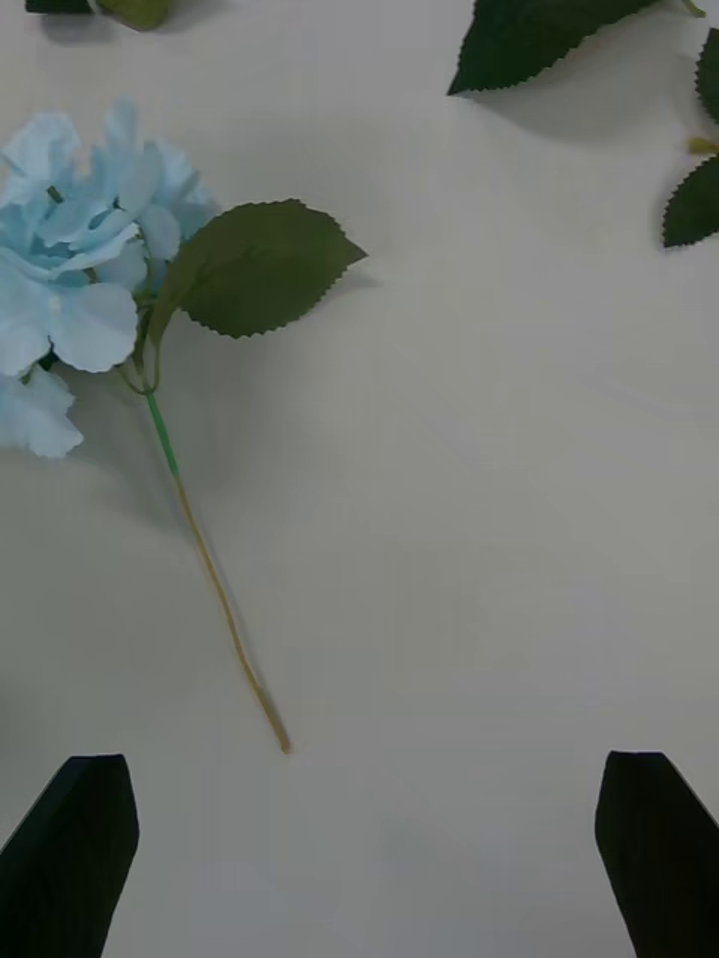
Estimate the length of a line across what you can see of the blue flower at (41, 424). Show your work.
Physical size ≈ 3.6 cm
Endpoints: (41, 370), (41, 455)
Apparent size = 455 − 370 = 85 px
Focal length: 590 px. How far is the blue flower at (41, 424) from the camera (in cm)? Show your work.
Depth = focal length × physical size / apparent size = 590 × 3.6 / 85 = 25.0 cm
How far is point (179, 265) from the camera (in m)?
0.25
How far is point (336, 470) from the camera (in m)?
0.30
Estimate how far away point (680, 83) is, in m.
0.27
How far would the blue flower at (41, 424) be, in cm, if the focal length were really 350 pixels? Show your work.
Depth = focal length × physical size / apparent size = 350 × 3.6 / 85 = 14.8 cm
